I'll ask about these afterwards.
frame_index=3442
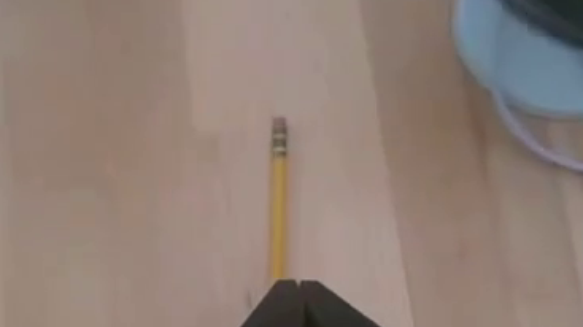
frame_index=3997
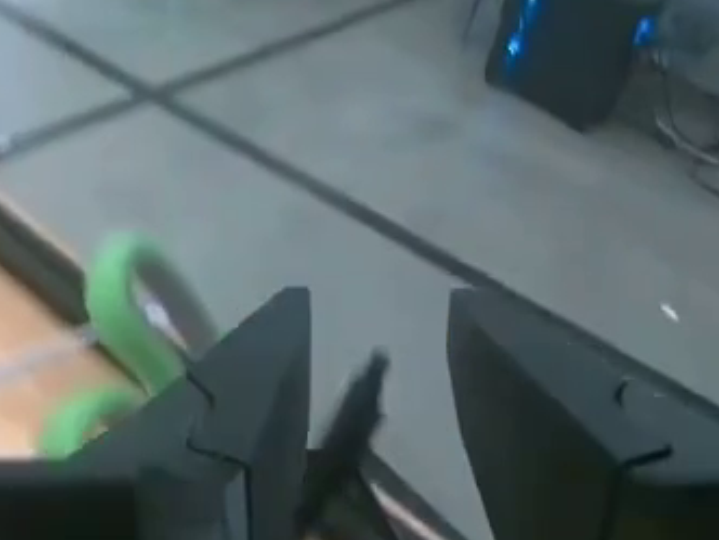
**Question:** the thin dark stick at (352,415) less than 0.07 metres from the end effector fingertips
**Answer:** no

